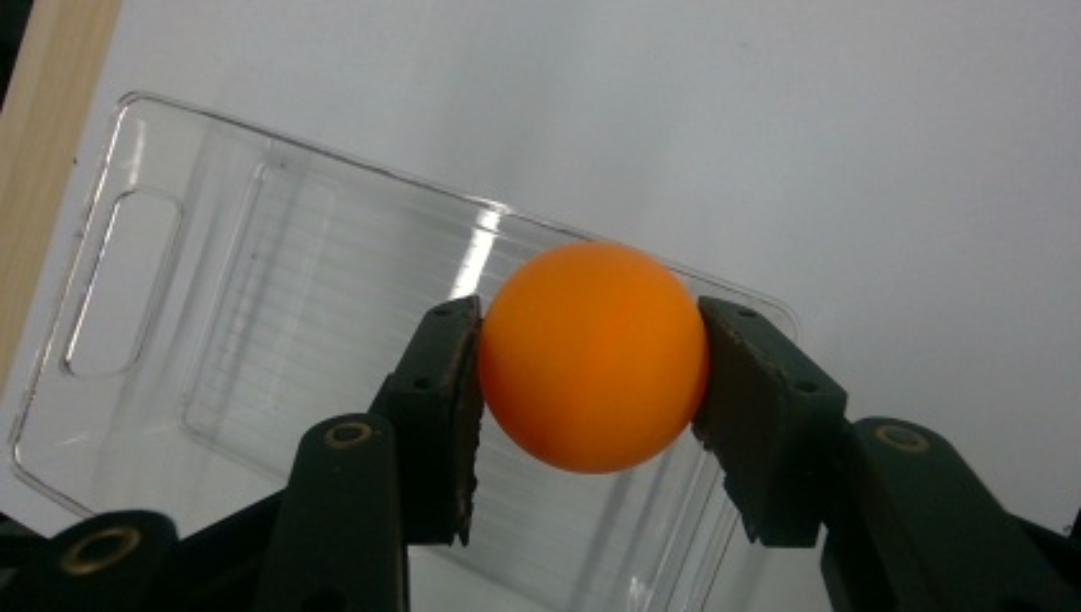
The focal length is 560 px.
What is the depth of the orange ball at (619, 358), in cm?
8.1
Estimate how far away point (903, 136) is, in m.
0.220
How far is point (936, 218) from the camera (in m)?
0.217
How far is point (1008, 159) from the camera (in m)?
0.212
